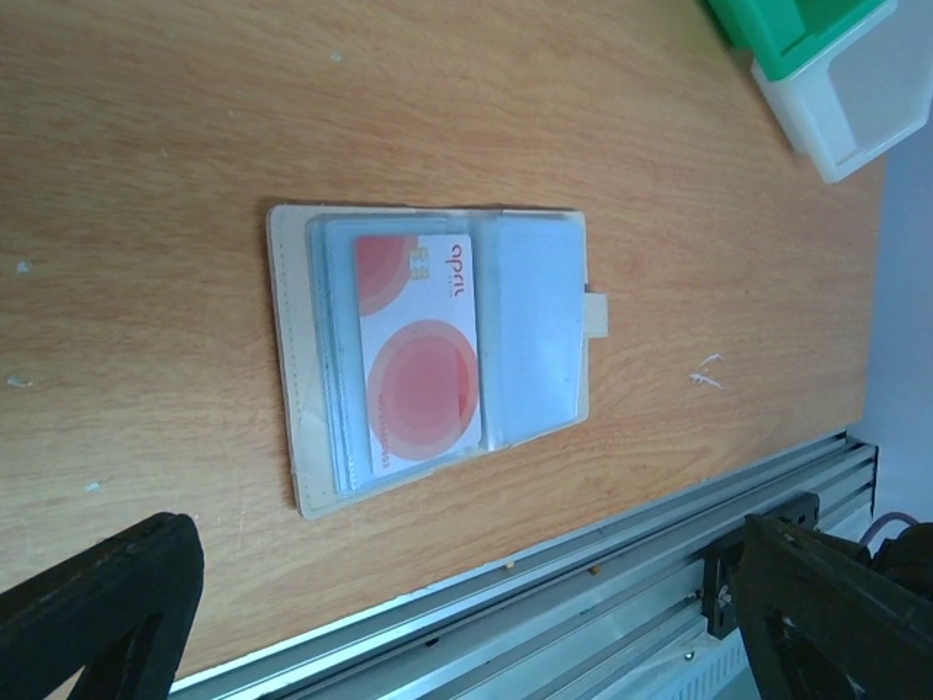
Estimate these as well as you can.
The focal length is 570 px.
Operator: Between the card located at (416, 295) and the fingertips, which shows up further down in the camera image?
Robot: the fingertips
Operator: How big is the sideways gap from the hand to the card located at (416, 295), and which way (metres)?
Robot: left 0.02
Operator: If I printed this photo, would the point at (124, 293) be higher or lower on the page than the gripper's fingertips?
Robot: higher
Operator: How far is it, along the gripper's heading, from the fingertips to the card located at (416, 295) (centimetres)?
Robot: 13
